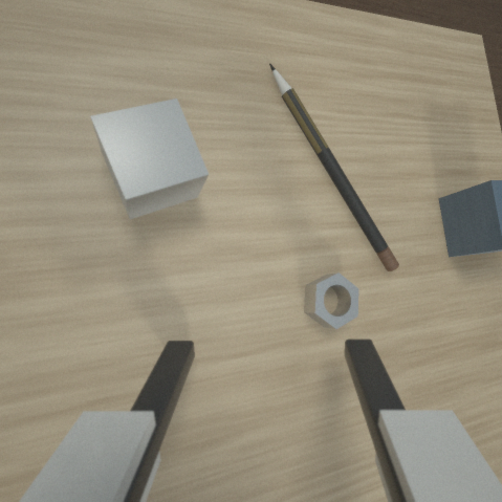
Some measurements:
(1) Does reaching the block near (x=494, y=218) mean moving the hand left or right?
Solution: Should be right.
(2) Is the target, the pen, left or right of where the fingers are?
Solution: Confirmed: right.
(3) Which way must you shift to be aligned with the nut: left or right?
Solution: Pretty sure it's right.
